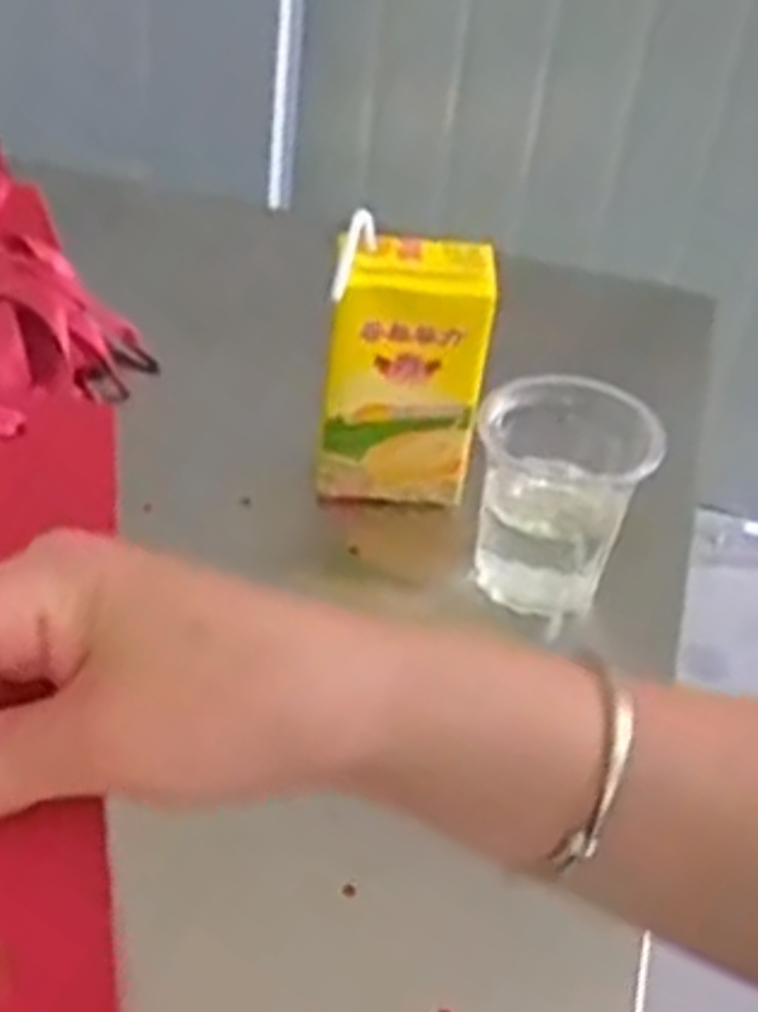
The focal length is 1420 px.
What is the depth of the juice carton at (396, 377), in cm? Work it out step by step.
Opposite edges: (424, 238), (379, 504)
Physical size ~ 11.5 cm
Apparent size = sqrt((424 - 379)**2 + (504 - 238)**2) = 270 px
Depth = focal length * physical size / apparent size = 1420 * 11.5 / 270 = 60.5 cm
